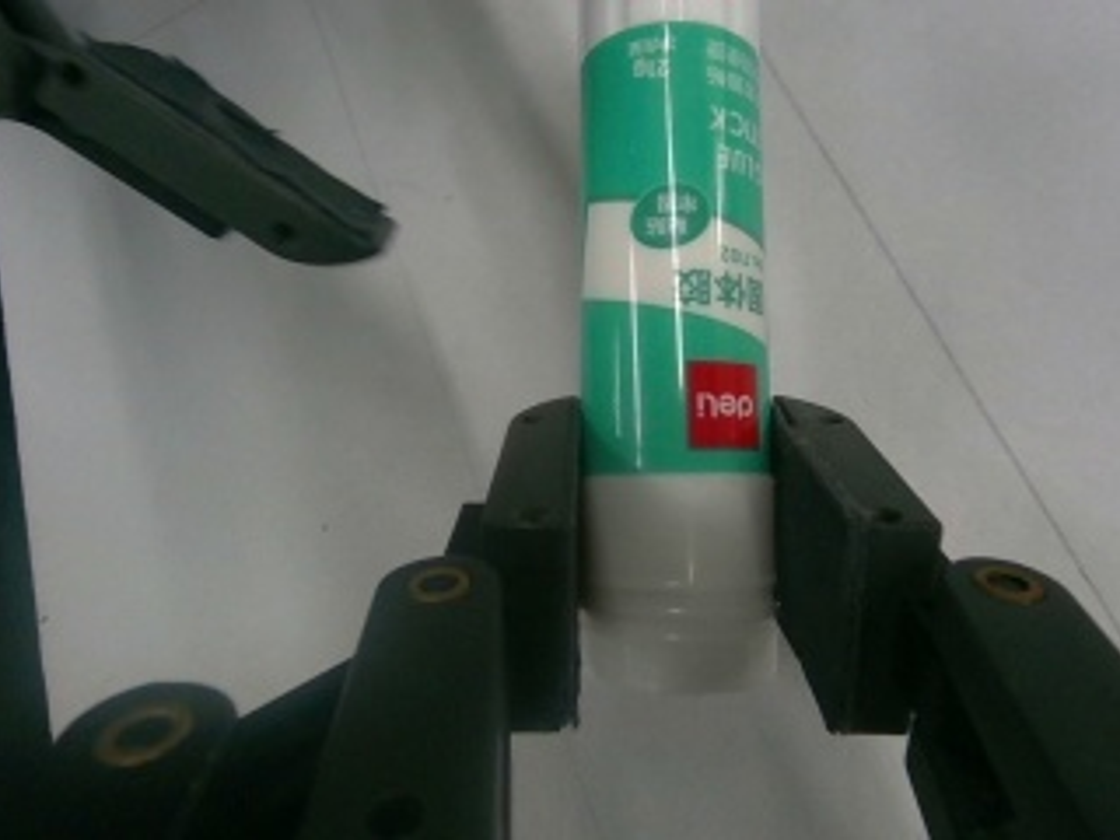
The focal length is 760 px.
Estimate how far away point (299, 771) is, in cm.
6.1
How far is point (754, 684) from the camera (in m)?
0.078
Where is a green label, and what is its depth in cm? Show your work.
Location: (673, 145)
Edge pixels: (587, 137), (758, 131)
Size in pixels = sqrt((758 - 587)^2 + (137 - 131)^2) = 171 px
True size: about 1.8 cm
Distance = focal length * true size / size in pixels = 760 * 1.8 / 171 = 8.0 cm
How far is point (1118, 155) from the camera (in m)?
0.140
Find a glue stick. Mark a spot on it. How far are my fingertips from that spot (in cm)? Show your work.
Where the fingertips would meet: pixel (667, 463), depth: about 11.2 cm
Glue stick: pixel (677, 484), depth: about 7.5 cm
Ahead = object depth - fingertip depth = 7.5 - 11.2 = -3.7 cm
Right of the fingertips: about -0.2 cm
Down from the fingertips: about 0.0 cm
Straight-line distance = sqrt(ahead^2 + right^2 + down^2) = sqrt((-3.7)^2 + (-0.2)^2 + 0.0^2) = 3.7 cm
